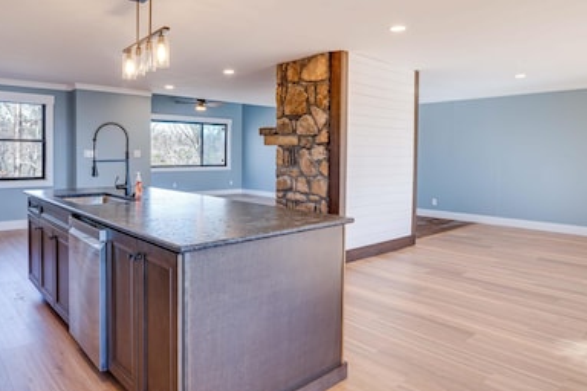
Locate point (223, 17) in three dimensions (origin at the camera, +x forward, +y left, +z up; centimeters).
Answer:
(319, 56, 142)

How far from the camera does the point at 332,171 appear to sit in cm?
464

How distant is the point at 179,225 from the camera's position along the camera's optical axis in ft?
6.92

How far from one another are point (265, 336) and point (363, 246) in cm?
327

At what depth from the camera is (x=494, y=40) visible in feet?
13.2

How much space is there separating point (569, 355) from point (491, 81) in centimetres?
454

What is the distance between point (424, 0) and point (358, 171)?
7.45ft

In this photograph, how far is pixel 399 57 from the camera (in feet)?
15.7

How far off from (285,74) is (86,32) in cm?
230

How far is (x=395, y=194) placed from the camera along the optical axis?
18.4 feet

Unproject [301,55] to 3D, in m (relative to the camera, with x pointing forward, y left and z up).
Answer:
(4.63, -0.08, 1.58)

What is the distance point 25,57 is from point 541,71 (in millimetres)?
6346

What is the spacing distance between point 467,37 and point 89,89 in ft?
18.1

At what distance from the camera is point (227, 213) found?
2.55 m

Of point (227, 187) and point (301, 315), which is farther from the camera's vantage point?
point (227, 187)

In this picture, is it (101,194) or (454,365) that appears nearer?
(454,365)

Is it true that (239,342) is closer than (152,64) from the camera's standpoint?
Yes

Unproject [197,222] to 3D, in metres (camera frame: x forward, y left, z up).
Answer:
(2.22, 0.51, -0.13)

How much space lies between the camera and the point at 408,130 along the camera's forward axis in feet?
18.8

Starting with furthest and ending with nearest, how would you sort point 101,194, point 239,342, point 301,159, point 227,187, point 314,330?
point 227,187, point 301,159, point 101,194, point 314,330, point 239,342

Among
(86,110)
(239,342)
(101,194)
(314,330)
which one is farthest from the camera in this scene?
(86,110)

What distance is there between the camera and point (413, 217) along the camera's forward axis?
19.5 ft

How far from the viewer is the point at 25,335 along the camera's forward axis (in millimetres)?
2856
